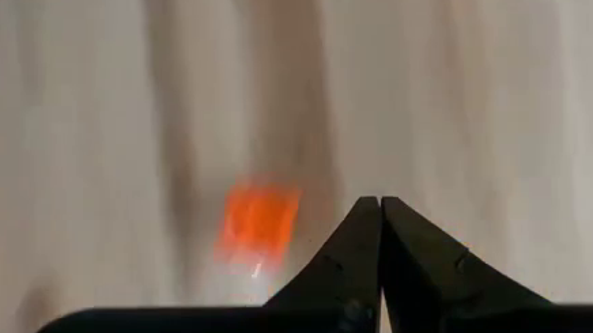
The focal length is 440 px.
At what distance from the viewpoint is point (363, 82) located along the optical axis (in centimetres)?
22.9

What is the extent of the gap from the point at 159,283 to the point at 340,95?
0.131 metres

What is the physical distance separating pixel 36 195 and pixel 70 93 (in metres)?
0.052

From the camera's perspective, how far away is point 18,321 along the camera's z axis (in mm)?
229

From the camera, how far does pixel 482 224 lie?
0.770ft

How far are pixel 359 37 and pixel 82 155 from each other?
15.1 cm

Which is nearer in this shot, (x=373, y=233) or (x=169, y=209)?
(x=373, y=233)

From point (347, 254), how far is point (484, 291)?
0.023 m

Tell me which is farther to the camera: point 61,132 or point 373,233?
point 61,132

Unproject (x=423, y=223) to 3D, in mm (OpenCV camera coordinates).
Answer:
(26, 11, 87)

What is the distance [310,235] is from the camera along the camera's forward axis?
232 millimetres

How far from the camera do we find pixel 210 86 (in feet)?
0.743

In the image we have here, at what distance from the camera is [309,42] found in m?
0.227

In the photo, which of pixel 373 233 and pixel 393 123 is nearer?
pixel 373 233

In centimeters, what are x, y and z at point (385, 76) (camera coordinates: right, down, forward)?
(4.8, -4.8, 22.9)

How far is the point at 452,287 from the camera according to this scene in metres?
0.062

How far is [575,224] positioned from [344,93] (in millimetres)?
151

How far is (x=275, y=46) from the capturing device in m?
0.226

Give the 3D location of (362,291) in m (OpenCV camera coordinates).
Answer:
(0.009, 0.017, 0.062)

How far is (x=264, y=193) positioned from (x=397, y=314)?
0.457 ft

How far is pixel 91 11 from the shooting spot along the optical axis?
0.223 metres
